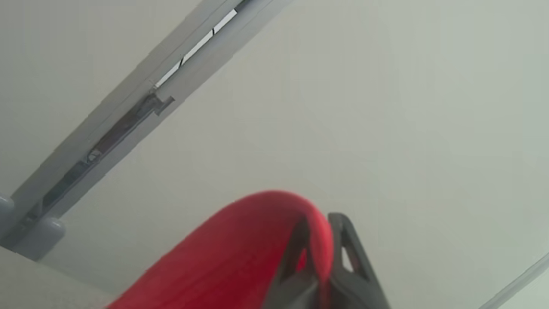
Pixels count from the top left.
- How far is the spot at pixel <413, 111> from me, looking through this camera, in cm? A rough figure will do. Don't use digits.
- sixty-five centimetres
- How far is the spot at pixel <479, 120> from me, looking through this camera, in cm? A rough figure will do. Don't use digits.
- sixty-nine centimetres
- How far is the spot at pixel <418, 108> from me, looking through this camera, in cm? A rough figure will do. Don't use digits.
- sixty-five centimetres
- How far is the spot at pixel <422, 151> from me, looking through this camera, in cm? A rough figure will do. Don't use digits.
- sixty-nine centimetres
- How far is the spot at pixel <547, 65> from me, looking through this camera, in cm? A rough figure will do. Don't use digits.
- sixty-eight centimetres
